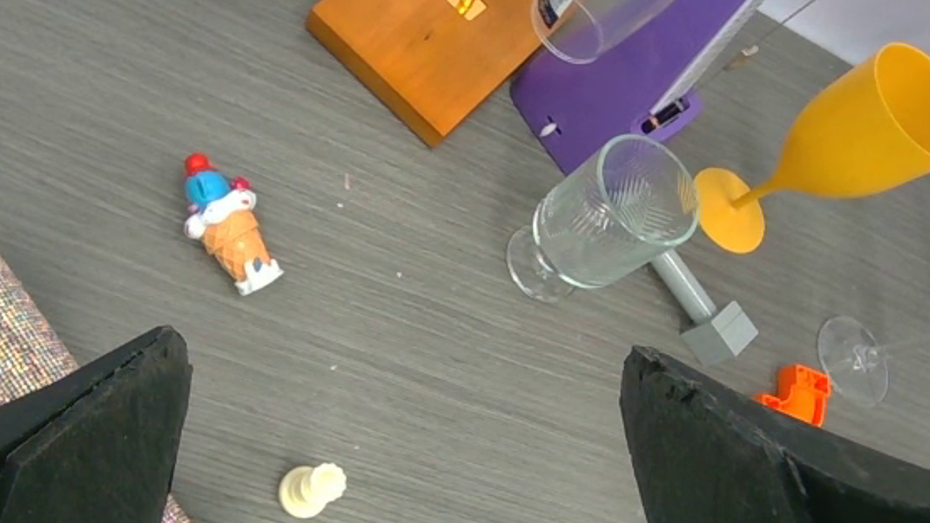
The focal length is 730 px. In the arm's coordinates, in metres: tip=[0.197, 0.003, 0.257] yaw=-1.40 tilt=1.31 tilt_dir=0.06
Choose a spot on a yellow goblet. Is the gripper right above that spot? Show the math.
Yellow goblet: at (882, 130)
Spot straight below the gripper: (226, 492)
Offset right in the picture: about 0.335 m
Offset up in the picture: about 0.203 m
Picture right, in the arm's axes = (cos(yaw), sin(yaw)) = (cos(-1.40), sin(-1.40)) = (0.170, -0.985)
Picture up, in the arm's axes = (-sin(yaw), cos(yaw)) = (0.985, 0.170)
Move = offset right * picture right + offset up * picture up = 0.335 * (0.170, -0.985) + 0.203 * (0.985, 0.170) = (0.257, -0.295) m
Goal = tip + move = (0.197, 0.003) + (0.257, -0.295) = (0.454, -0.292) m
Length of the move = sqrt(0.257^2 + (-0.295)^2) = 0.391 m
Lined up (within 0.02 m)? 0.391 >= 0.02, so no
